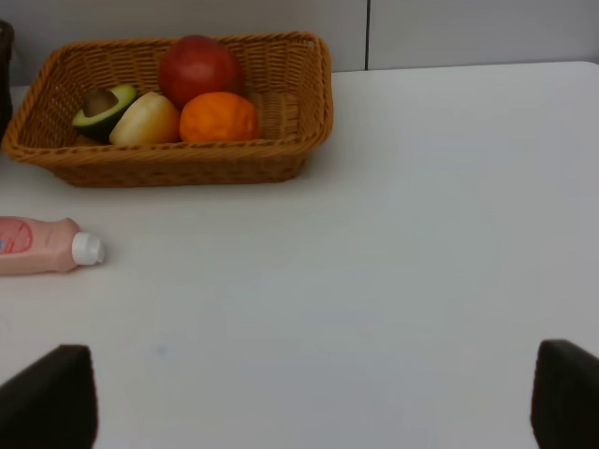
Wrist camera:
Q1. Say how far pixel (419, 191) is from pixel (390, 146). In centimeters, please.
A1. About 7 cm apart.

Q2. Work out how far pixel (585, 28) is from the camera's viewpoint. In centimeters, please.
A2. Roughly 63 cm from the viewpoint.

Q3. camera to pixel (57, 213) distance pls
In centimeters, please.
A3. It's about 52 cm away.

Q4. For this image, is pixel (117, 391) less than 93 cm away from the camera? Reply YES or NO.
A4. YES

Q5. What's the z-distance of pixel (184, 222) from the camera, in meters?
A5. Approximately 0.51 m.

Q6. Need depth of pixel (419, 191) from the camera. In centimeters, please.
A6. 52 cm, roughly.

